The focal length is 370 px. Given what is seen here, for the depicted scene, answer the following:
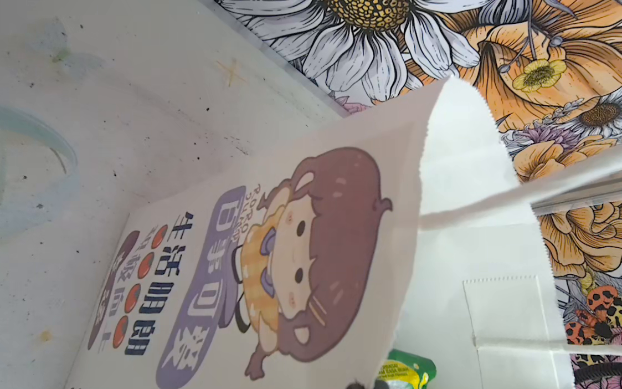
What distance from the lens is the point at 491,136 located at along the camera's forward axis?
156 mm

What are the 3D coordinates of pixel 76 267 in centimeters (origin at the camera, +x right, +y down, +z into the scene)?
(-15.8, 4.8, 28.8)

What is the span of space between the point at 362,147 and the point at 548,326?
0.546ft

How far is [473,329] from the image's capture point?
234 mm

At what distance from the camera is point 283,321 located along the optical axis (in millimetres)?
137

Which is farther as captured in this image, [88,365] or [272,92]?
[272,92]

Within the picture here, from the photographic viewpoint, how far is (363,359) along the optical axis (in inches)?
4.08

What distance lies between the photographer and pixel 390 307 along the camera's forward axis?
0.10 meters

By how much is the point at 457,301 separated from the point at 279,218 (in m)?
0.14

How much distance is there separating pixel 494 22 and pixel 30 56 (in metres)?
0.45

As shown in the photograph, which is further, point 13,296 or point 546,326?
point 13,296

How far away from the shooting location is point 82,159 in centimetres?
30.5

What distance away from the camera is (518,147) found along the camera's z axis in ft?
2.03

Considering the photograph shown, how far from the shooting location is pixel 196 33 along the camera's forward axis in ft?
1.33

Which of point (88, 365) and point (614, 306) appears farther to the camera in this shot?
point (614, 306)

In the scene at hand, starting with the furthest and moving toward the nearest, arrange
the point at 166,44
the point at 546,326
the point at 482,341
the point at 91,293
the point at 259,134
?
the point at 259,134
the point at 166,44
the point at 91,293
the point at 482,341
the point at 546,326

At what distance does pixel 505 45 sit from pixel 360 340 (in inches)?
18.47

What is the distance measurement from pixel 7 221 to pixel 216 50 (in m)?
0.24

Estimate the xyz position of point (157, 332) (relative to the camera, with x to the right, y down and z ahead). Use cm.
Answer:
(-7.7, 6.7, 20.6)

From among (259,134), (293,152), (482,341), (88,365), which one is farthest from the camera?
(259,134)

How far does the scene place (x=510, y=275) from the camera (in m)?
0.21

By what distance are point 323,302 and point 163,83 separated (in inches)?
11.74

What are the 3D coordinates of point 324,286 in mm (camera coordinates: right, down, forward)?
(5, 29, 128)
